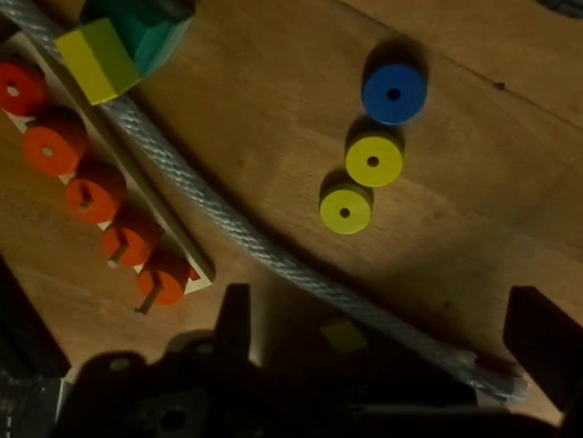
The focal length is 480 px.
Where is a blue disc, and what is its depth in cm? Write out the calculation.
Location: (394, 93)
Endpoints: (364, 84), (423, 104)
Size in pixels = √((423 - 364)² + (104 - 84)²) = 62 px
True size ≈ 3.6 cm
Depth = focal length × true size / size in pixels = 480 × 3.6 / 62 = 27.9 cm
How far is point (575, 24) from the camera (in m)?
0.251
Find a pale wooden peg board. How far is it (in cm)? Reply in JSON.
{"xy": [66, 95], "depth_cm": 31.2}
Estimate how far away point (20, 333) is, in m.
0.460
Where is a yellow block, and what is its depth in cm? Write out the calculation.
Location: (100, 66)
Endpoints: (73, 75), (124, 47)
Size in pixels = √((124 - 73)² + (75 - 47)²) = 58 px
True size ≈ 2.9 cm
Depth = focal length × true size / size in pixels = 480 × 2.9 / 58 = 24.0 cm
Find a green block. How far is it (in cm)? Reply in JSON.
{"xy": [149, 21], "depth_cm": 24.4}
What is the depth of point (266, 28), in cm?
28.0
